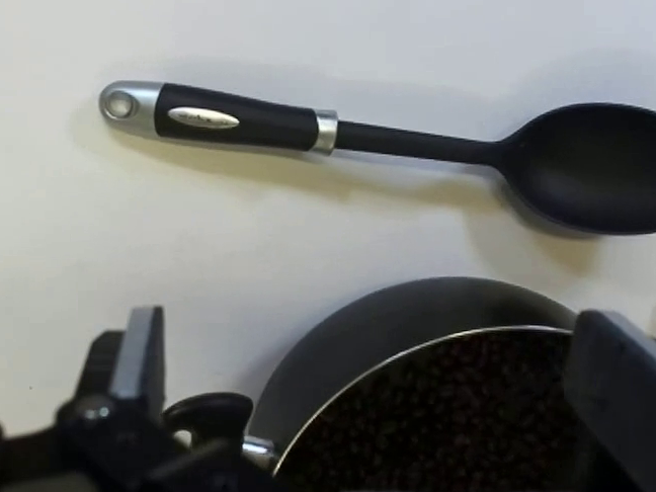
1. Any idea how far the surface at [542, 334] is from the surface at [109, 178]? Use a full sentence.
The direct distance between the surface at [542, 334] and the surface at [109, 178] works out to 27.2 centimeters.
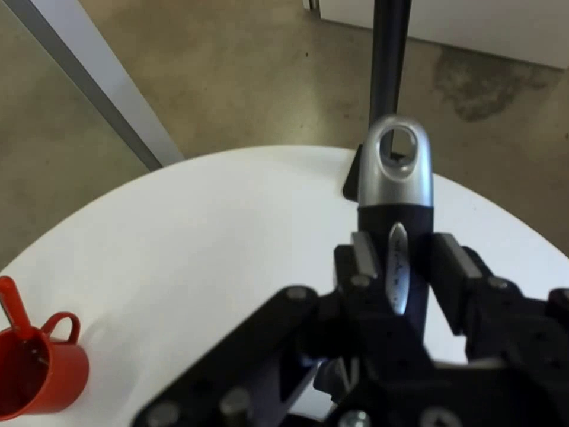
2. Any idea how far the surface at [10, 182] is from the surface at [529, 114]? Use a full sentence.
The direct distance between the surface at [10, 182] and the surface at [529, 114] works out to 200.1 centimeters.
